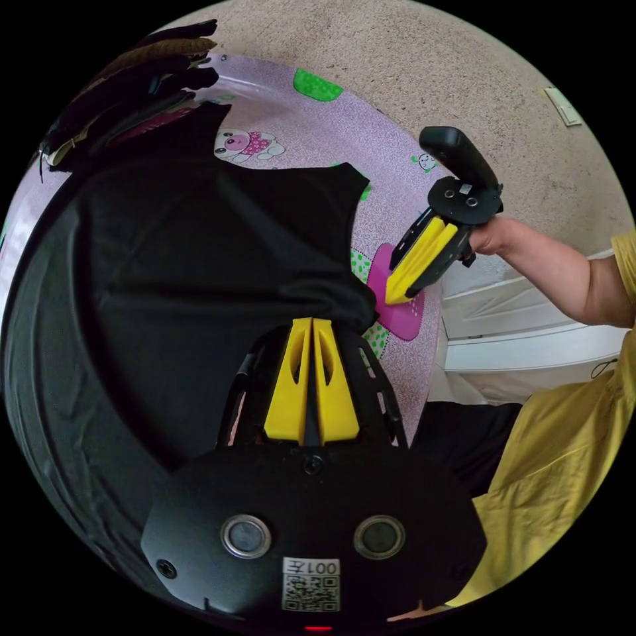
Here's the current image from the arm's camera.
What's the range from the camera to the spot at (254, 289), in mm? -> Depth: 194 mm.
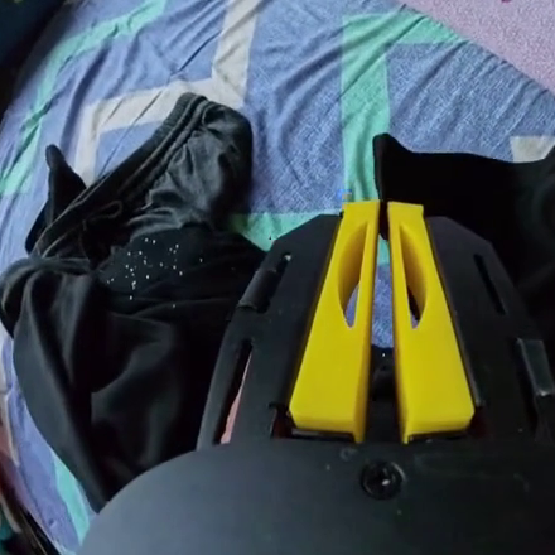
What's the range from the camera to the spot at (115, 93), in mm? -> Depth: 522 mm.
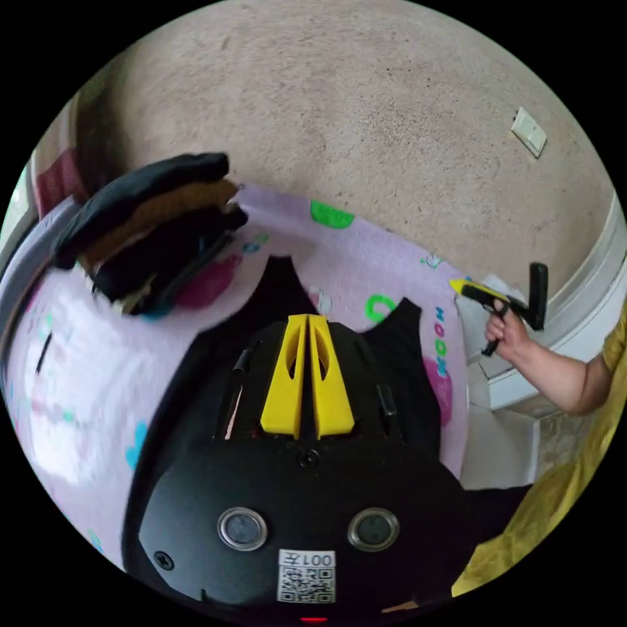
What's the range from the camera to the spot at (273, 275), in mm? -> Depth: 315 mm.
